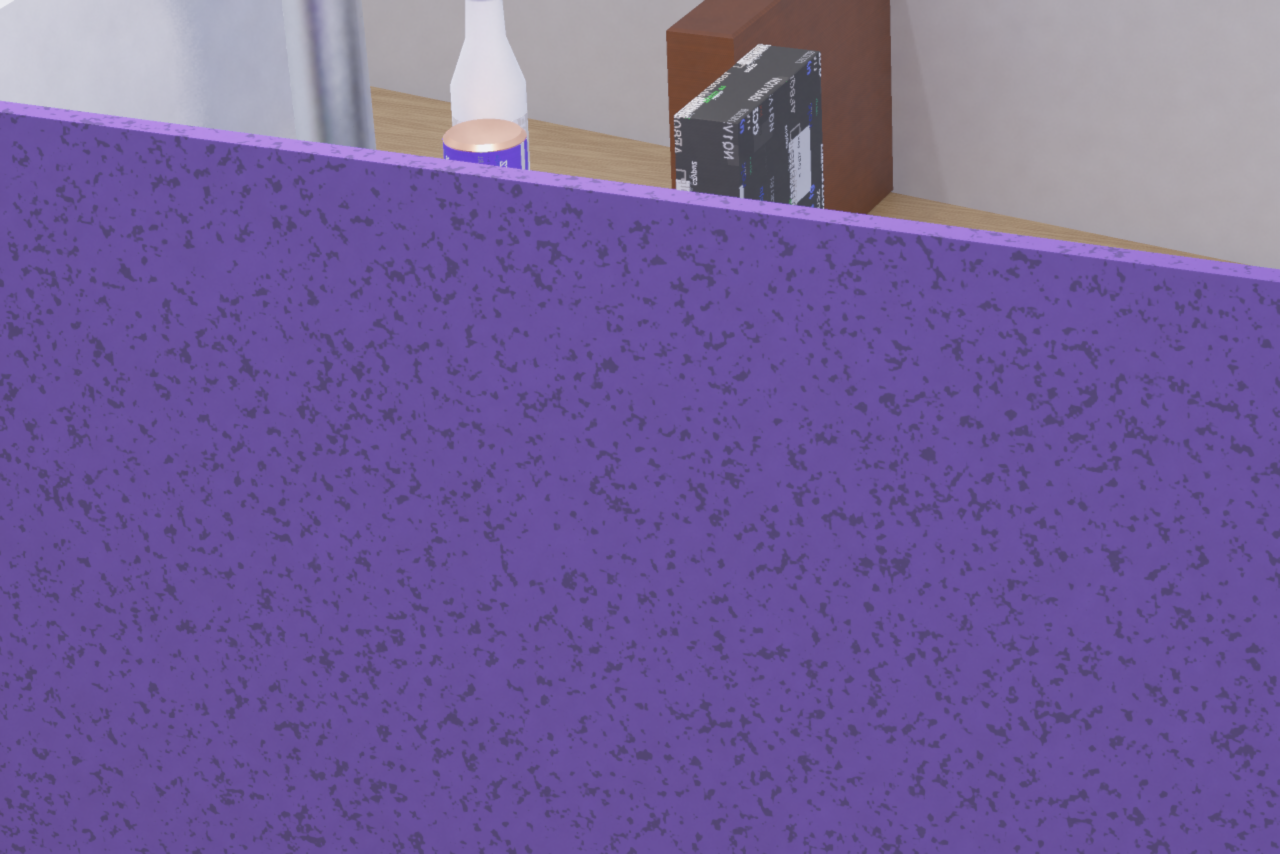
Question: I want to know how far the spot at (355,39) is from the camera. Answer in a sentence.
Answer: The distance from the camera to the spot at (355,39) comes out to 4.18 m.

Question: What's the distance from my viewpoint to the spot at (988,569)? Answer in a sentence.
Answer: By my estimate, the spot at (988,569) is 3.22 m from the camera.

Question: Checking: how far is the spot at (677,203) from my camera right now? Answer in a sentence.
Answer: The camera is separated from the spot at (677,203) by 3.21 m.

